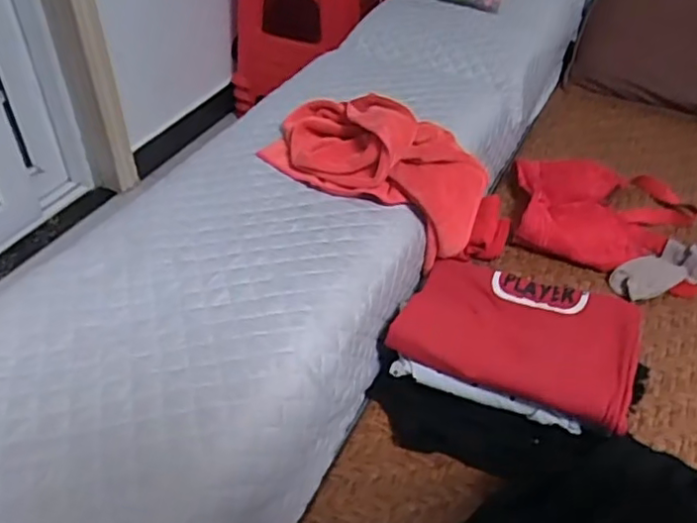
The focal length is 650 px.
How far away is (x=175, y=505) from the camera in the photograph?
47.7 cm

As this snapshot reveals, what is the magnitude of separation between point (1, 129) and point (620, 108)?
50.70 inches

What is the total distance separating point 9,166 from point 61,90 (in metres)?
0.212

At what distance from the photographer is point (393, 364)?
2.328 ft

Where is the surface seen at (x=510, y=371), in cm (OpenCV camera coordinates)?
(16.1, 11.0, 63.8)

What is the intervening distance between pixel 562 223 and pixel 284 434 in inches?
21.88

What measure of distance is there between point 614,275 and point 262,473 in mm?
578

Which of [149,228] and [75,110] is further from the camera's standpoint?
[75,110]

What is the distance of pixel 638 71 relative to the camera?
1.292 metres

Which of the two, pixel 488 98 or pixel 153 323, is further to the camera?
pixel 488 98

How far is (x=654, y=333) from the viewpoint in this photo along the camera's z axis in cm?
81.7

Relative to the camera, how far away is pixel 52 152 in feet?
5.262

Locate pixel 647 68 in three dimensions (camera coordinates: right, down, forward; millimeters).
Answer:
(605, -390, 1288)

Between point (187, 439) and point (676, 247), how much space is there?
0.747 m

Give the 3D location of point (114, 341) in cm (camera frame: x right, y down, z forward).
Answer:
(-20.7, 7.0, 57.8)

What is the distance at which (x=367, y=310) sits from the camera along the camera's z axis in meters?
0.656

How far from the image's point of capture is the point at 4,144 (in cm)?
143.4

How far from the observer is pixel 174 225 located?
2.292 ft

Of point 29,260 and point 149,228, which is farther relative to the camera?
point 29,260

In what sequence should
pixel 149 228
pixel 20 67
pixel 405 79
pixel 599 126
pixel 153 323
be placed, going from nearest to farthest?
pixel 153 323 → pixel 149 228 → pixel 405 79 → pixel 599 126 → pixel 20 67

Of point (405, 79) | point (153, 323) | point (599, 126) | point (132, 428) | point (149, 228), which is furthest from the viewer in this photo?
point (599, 126)

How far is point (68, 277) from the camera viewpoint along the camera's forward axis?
0.643 metres

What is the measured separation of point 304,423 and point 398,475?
155 mm
